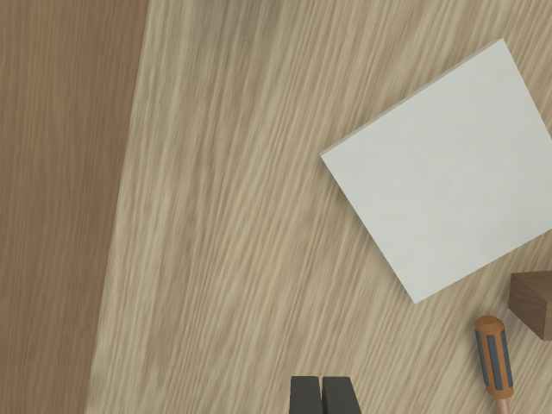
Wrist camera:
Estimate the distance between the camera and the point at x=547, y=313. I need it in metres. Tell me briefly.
About 0.200 metres from the camera.
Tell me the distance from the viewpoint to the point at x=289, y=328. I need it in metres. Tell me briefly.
Looks like 0.242 metres.
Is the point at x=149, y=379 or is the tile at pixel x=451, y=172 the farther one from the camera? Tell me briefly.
the point at x=149, y=379
